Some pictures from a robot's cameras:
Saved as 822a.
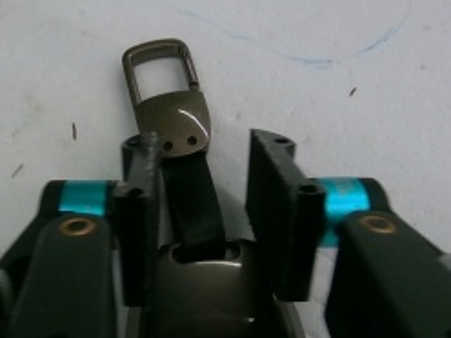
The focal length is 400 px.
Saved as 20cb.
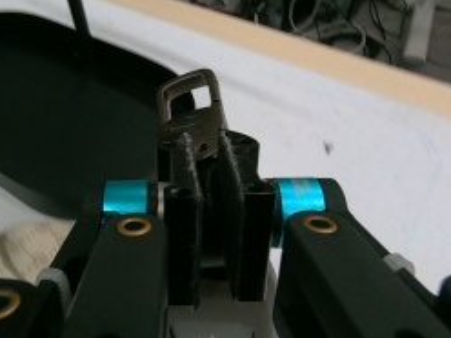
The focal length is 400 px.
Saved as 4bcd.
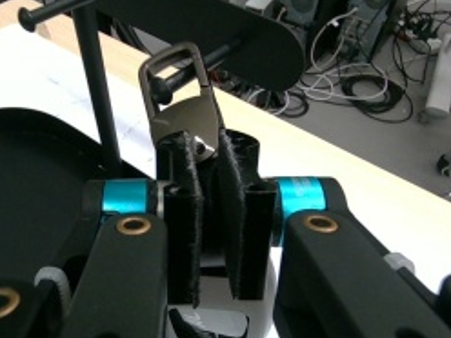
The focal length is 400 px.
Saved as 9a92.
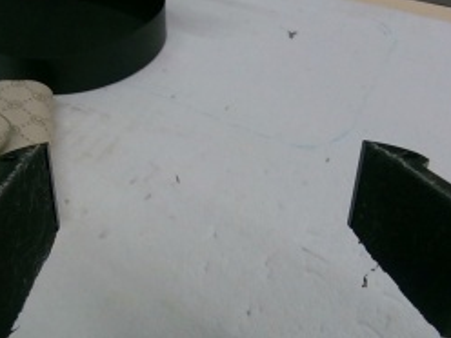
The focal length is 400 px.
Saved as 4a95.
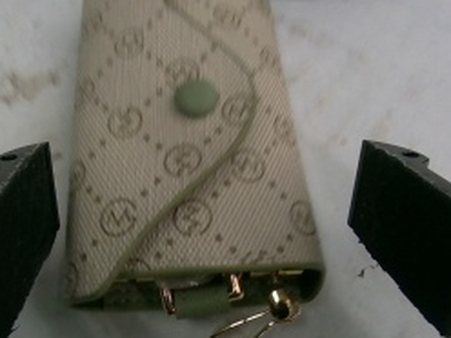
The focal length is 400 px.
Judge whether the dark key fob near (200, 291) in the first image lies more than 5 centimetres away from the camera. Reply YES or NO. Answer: YES
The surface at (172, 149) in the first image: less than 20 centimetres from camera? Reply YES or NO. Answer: YES
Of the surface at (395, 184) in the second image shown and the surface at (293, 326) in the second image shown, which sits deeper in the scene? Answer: surface at (395, 184) in the second image shown
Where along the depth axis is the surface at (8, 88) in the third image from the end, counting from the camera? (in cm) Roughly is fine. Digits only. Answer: 39
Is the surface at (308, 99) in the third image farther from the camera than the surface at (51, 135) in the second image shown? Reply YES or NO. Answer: YES
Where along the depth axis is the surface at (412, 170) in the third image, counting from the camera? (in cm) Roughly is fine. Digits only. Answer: 129
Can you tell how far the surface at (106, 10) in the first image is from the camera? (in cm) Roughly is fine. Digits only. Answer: 13
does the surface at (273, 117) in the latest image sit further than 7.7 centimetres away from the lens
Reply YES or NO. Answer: YES
